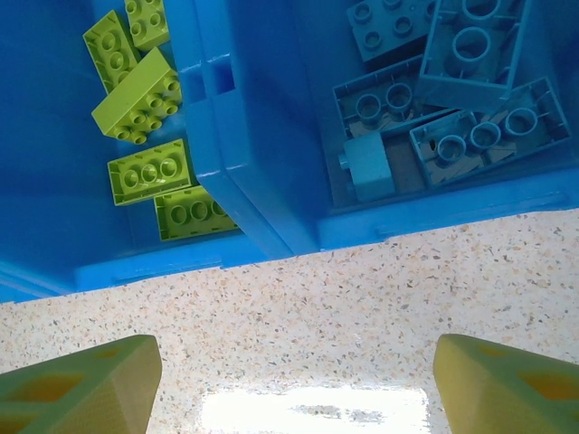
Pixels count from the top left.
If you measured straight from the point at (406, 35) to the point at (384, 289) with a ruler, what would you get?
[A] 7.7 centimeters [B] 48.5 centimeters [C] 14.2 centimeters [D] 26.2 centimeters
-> C
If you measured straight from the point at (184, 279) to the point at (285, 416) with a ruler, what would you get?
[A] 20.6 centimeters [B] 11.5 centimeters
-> B
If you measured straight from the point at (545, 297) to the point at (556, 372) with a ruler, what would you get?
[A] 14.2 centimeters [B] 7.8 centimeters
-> A
